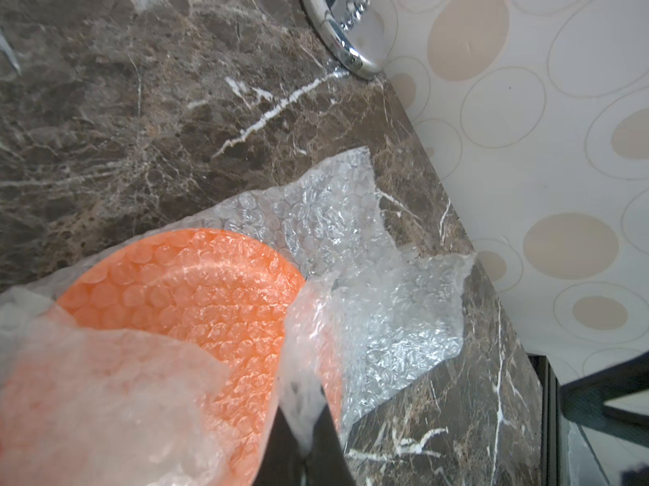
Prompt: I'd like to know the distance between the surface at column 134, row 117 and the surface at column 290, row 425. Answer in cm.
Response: 17.3 centimetres

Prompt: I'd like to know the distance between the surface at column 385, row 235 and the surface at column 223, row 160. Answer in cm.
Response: 17.2 centimetres

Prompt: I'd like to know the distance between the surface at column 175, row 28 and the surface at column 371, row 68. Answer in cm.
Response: 25.1 centimetres

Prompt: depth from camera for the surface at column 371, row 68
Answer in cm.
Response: 36.2 centimetres

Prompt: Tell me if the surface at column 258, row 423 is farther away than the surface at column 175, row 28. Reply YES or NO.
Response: NO

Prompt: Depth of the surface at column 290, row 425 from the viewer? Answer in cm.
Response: 7.2 centimetres

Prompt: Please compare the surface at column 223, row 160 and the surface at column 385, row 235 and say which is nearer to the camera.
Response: the surface at column 223, row 160

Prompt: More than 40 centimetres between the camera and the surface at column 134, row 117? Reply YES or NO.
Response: NO

